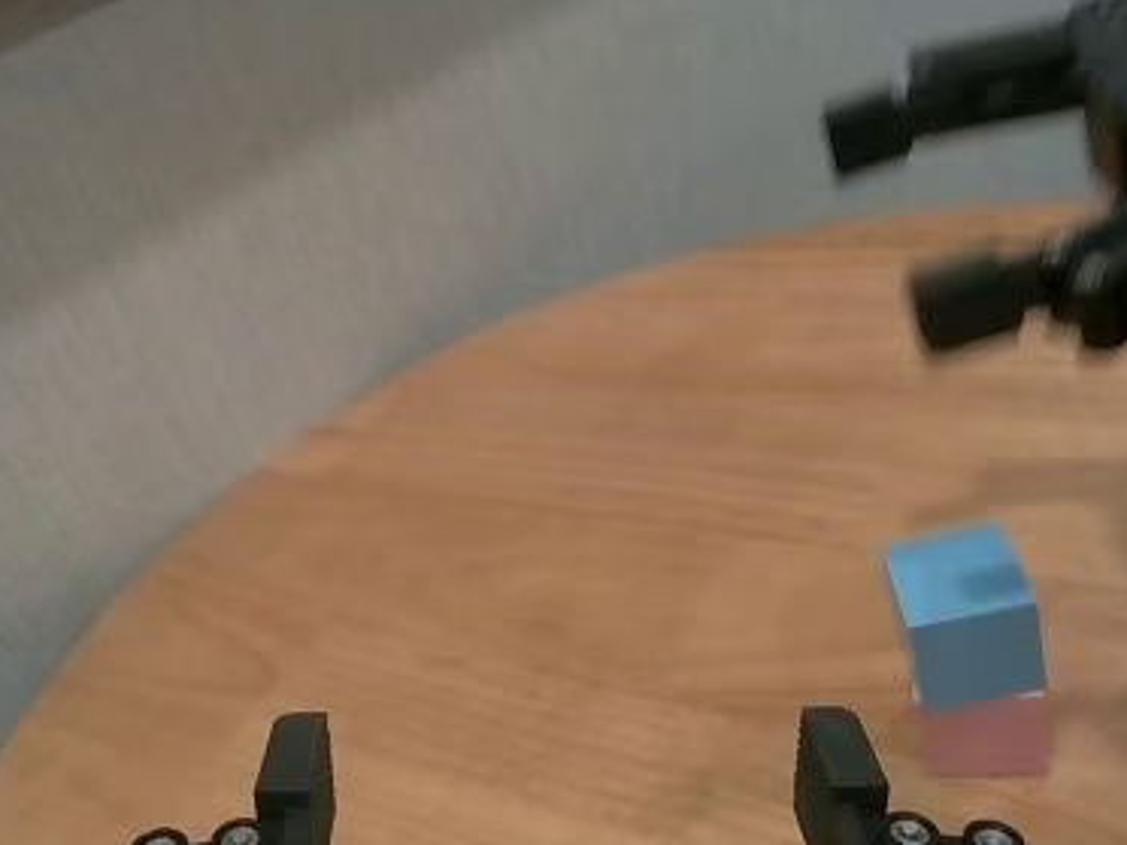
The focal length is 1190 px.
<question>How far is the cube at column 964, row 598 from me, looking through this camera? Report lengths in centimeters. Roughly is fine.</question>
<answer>28 cm</answer>
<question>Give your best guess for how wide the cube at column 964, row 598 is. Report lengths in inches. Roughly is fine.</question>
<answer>1 in</answer>
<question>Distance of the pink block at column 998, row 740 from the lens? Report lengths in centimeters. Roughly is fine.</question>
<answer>30 cm</answer>
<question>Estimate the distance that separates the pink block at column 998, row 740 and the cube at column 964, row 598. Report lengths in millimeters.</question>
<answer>46 mm</answer>
